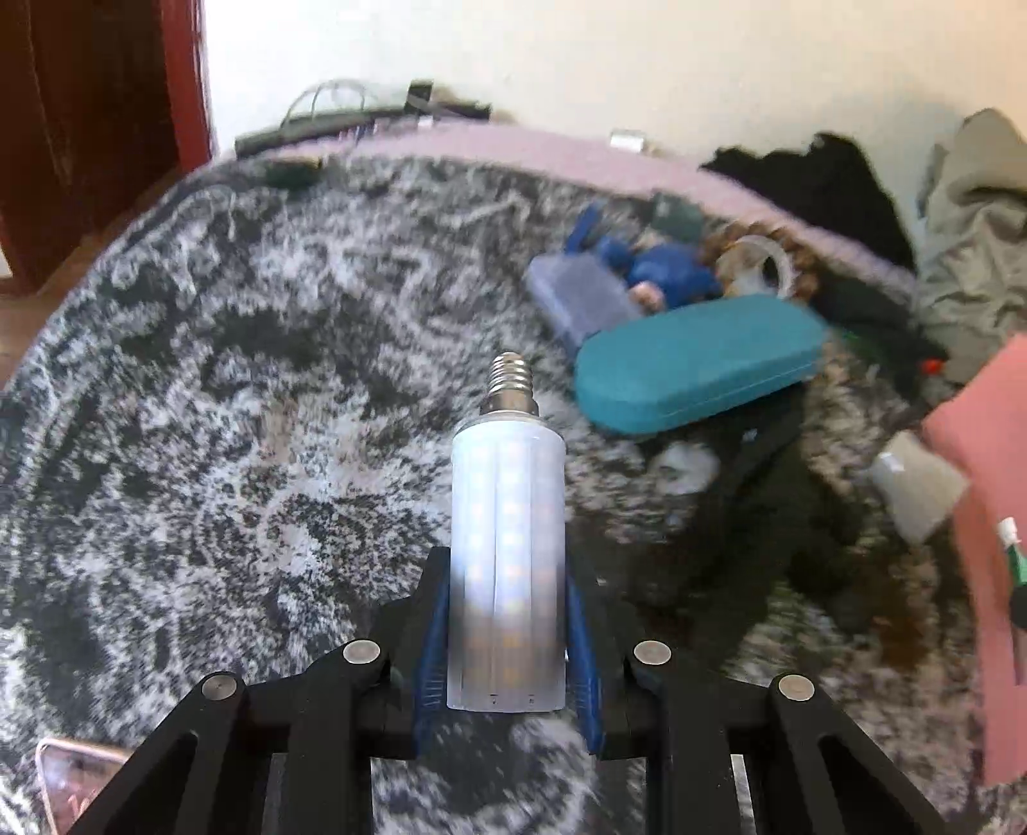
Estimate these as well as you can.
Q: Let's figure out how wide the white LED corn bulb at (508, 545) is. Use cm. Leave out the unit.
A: 2.9
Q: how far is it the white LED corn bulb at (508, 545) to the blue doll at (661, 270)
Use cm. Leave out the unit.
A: 21.1
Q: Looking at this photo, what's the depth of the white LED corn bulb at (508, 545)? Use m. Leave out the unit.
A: 0.101
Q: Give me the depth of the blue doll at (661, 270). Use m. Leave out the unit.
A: 0.241
